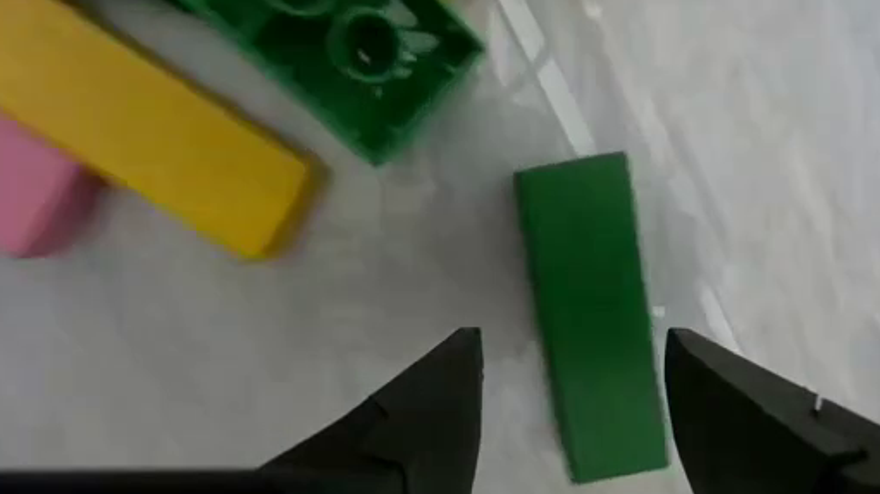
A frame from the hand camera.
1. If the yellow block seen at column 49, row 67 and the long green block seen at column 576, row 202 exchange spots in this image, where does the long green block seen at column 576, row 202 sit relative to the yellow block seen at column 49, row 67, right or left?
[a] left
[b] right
[a]
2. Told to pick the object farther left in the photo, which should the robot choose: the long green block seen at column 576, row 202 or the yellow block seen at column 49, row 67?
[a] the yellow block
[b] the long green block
[a]
